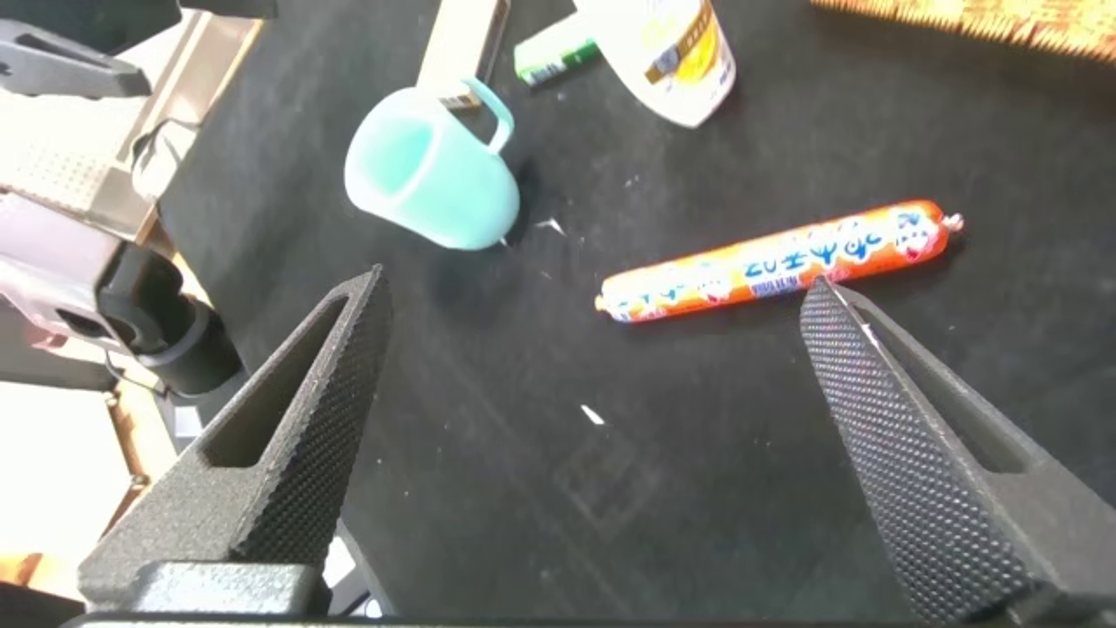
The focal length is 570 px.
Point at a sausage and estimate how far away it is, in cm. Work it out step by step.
Location: (778, 264)
Endpoints: (771, 233), (785, 291)
Apparent size = √((785 - 771)² + (291 - 233)²) = 60 px
Actual size ≈ 2.9 cm
Distance from the camera = focal length × actual size / apparent size = 570 × 2.9 / 60 = 27.6 cm
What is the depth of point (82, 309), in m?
0.47
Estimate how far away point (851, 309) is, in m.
0.11
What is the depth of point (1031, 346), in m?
0.23
